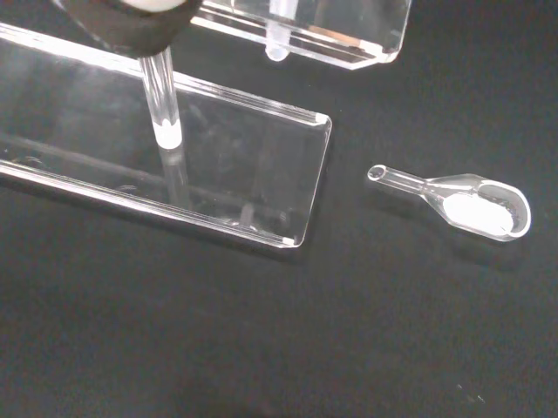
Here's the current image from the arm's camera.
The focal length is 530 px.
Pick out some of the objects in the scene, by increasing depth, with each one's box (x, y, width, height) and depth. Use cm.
clear glass weighing funnel: [192, 0, 219, 70]; 16.4 cm
translucent plastic tube: [139, 47, 43, 103]; 26.3 cm
clear glass weighing funnel: [0, 24, 331, 223]; 34.0 cm
clear glass weighing funnel: [368, 165, 163, 76]; 34.5 cm

